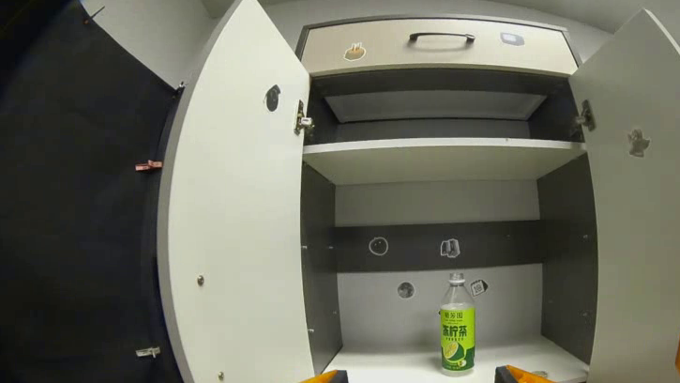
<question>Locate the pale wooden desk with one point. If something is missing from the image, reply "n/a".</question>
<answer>n/a</answer>
